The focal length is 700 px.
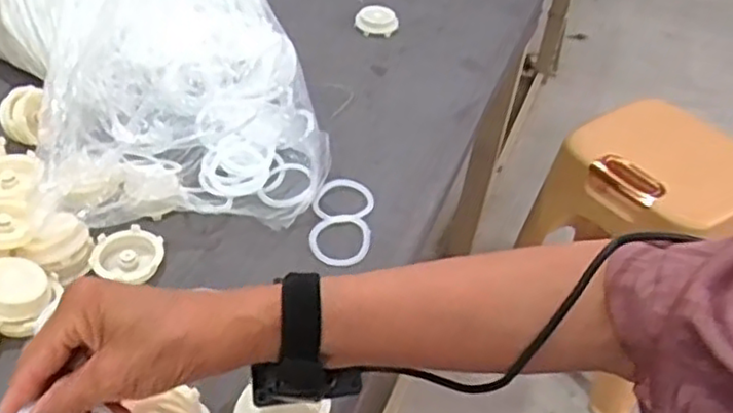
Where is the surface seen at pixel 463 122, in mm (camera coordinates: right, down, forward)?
(115, -100, 835)

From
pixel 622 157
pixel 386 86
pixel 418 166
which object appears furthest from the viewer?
pixel 622 157

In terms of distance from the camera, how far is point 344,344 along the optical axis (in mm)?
399

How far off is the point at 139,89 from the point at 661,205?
2.686 feet

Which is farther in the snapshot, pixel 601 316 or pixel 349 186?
pixel 349 186

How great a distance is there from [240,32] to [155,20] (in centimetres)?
10.0

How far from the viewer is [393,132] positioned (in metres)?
0.81

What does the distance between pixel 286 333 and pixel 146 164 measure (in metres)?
0.37

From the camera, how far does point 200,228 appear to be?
2.108 feet

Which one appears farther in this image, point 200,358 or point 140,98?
point 140,98

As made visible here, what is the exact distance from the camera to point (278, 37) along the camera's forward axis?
79.4 centimetres

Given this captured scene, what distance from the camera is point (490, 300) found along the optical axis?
0.40 meters

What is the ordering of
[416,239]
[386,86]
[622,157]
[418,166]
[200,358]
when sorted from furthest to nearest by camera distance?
[622,157] > [386,86] > [418,166] > [416,239] > [200,358]

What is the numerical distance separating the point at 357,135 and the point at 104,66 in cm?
28.8

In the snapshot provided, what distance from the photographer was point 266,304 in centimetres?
39.0

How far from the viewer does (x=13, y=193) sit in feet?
1.99

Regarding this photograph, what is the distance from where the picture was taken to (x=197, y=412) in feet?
1.55

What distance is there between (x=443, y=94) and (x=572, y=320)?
515 mm

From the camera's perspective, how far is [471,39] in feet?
3.29

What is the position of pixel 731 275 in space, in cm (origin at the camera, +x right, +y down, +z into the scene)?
(17.0, 3.2, 33.4)

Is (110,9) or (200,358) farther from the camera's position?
(110,9)

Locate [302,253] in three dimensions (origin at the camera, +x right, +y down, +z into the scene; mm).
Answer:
(-57, 42, 632)

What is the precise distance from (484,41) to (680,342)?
2.471ft
